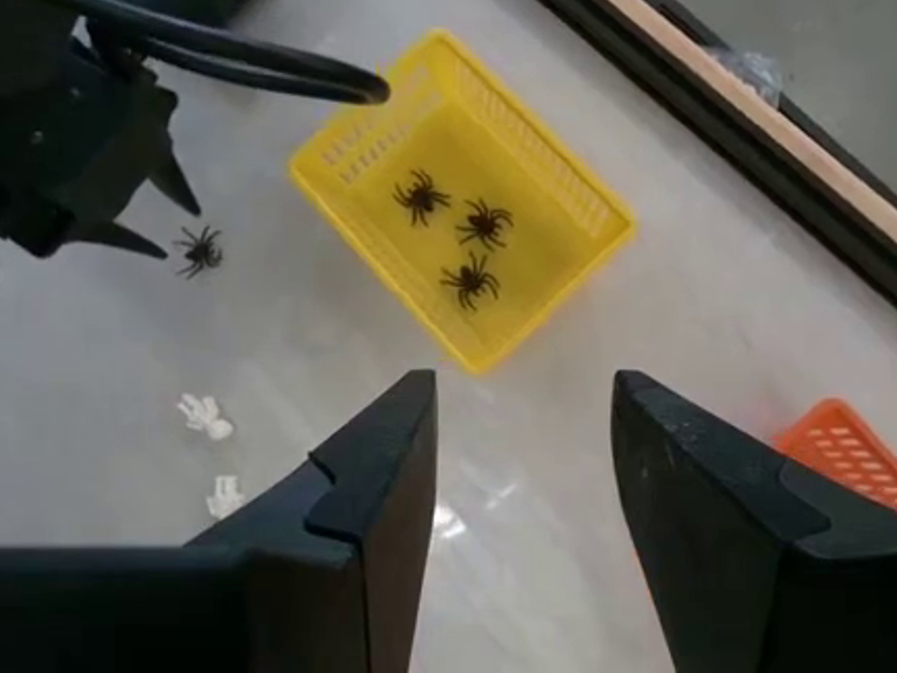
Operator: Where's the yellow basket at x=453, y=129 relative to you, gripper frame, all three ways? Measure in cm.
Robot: 2.4 cm to the left / 0.7 cm up / 31.3 cm forward
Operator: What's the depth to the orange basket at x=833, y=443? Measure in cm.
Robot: 33.6 cm
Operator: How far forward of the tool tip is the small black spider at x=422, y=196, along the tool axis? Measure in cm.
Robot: 29.6 cm
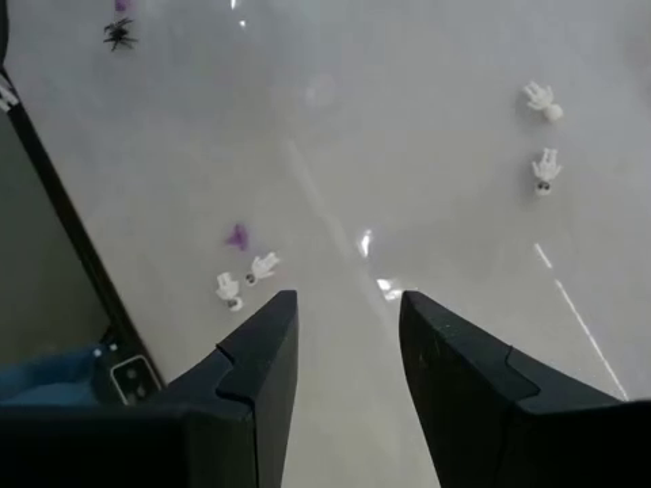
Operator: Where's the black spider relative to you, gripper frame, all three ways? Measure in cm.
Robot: 19.9 cm to the left / 9.1 cm up / 36.1 cm forward
